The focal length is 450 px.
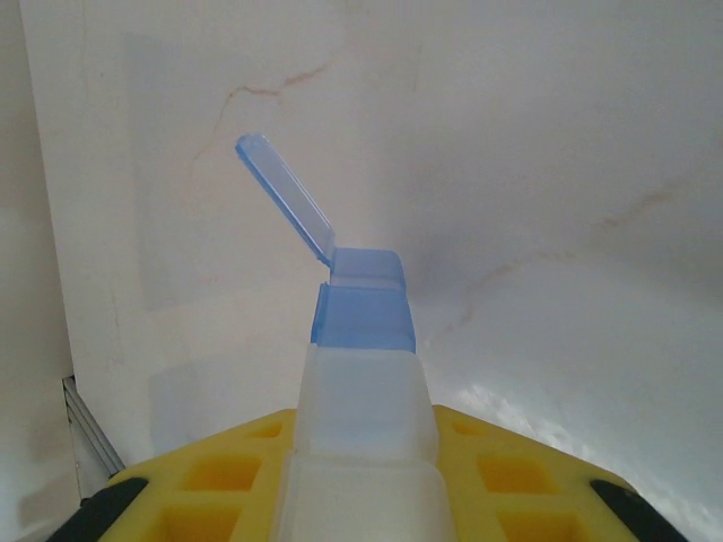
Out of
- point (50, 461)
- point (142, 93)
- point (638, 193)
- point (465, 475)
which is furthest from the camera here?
point (50, 461)

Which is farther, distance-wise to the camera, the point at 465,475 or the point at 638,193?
the point at 638,193

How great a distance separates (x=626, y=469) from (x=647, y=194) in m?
0.072

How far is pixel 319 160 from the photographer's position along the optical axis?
17.9cm

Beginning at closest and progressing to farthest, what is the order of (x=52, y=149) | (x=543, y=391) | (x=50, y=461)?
(x=543, y=391), (x=52, y=149), (x=50, y=461)

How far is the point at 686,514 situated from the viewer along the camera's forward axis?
0.360 ft

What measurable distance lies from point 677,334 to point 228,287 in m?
0.210

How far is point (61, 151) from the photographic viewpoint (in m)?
0.442

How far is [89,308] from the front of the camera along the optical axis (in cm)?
48.1

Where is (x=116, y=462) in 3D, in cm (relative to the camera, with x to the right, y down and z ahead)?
(-28.9, 22.8, 52.4)

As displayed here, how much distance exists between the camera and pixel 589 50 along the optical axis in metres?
0.105

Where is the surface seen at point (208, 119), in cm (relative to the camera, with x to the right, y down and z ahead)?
(-7.9, -8.0, 23.3)

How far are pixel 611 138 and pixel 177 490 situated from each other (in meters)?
0.115

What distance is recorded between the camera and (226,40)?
0.209 meters

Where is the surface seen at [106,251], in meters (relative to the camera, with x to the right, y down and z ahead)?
(-0.229, -0.018, 0.399)

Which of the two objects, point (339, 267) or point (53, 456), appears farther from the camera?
point (53, 456)

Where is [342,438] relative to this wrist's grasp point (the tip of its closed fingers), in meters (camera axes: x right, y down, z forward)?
(-0.004, -0.009, -0.028)

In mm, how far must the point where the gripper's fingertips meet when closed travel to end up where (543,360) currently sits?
63

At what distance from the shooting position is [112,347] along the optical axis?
44.5cm

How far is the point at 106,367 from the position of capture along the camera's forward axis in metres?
0.479

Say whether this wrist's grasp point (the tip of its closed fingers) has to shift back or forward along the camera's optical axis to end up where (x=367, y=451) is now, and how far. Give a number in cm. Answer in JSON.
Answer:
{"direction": "back", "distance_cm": 3.0}

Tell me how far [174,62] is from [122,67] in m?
0.079

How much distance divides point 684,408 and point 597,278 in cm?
3.6

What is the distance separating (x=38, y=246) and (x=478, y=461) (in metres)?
0.684

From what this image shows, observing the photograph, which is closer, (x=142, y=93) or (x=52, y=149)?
(x=142, y=93)

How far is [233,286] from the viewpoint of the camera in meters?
0.248

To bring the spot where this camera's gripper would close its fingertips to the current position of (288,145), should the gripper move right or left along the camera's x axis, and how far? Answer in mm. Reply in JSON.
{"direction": "left", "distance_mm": 32}
